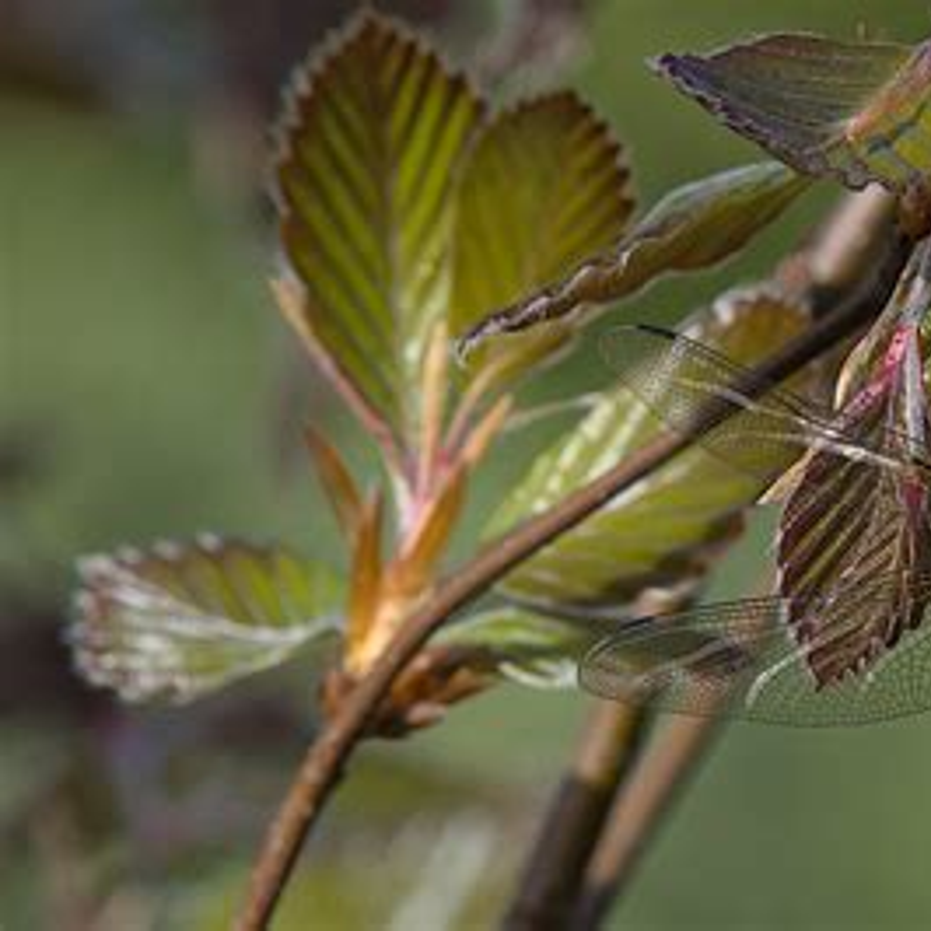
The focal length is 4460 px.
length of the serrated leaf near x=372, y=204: 3.2 centimetres
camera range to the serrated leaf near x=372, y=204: 36.2 centimetres
